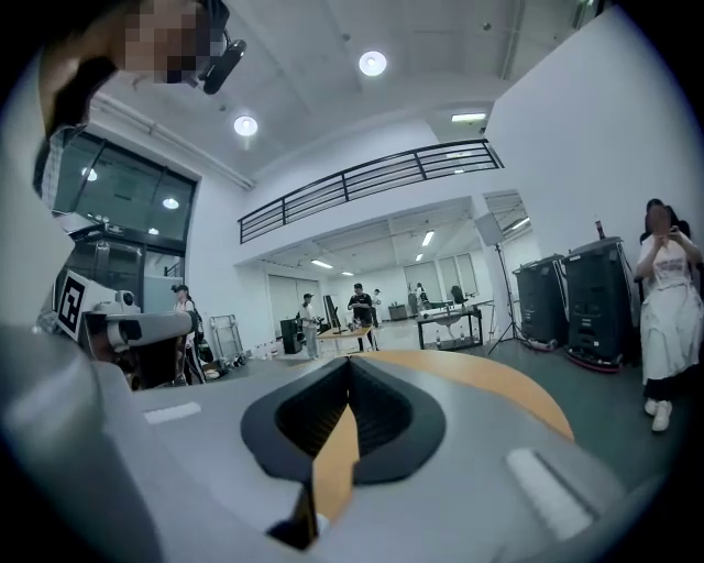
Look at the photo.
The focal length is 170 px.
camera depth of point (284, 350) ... 4.21 meters.
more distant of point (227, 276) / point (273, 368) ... Point (227, 276).
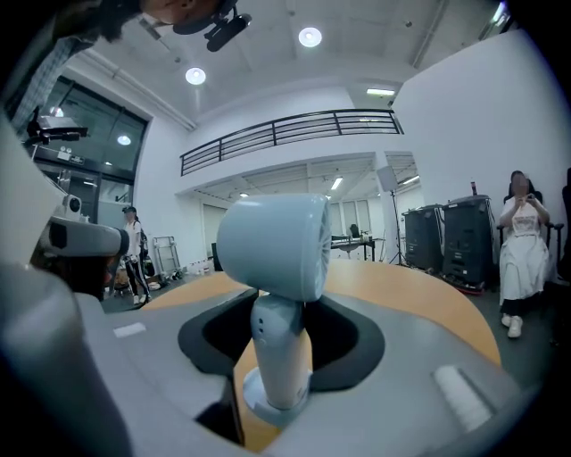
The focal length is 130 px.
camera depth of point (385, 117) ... 2.10 meters.
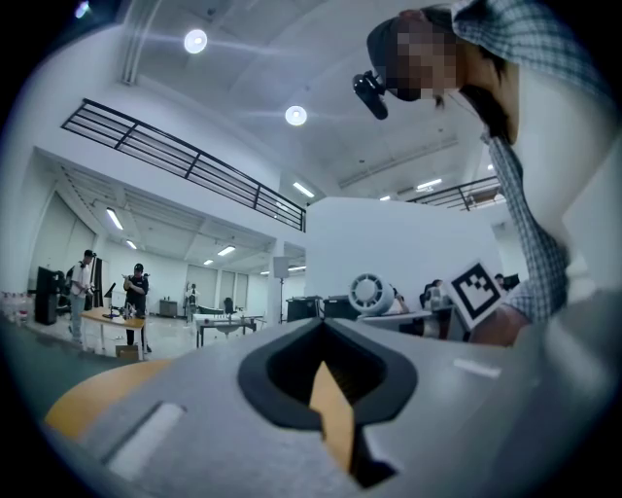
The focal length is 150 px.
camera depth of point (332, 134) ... 3.52 meters.
